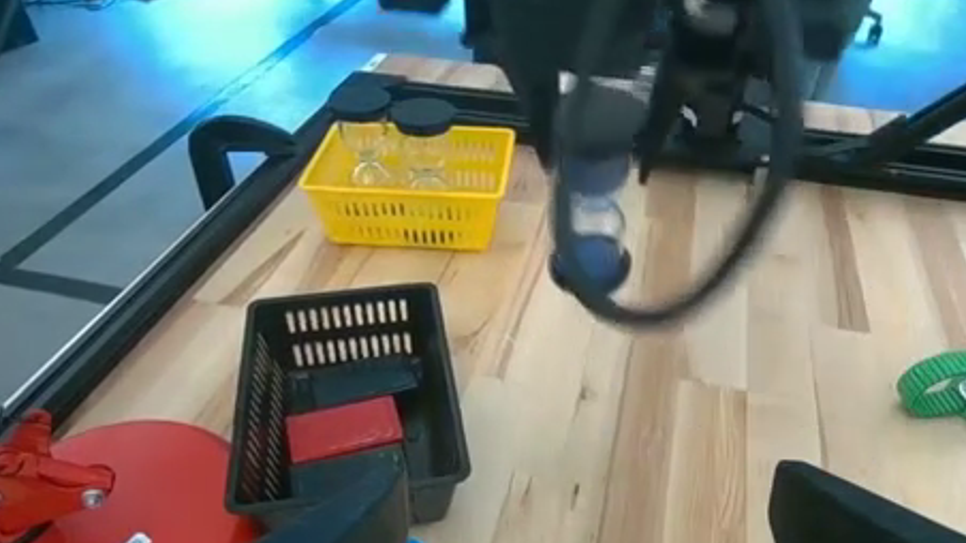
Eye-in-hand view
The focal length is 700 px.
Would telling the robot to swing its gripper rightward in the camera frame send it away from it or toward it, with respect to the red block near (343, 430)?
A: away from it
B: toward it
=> A
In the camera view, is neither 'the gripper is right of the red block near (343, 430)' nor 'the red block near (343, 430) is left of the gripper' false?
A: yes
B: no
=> A
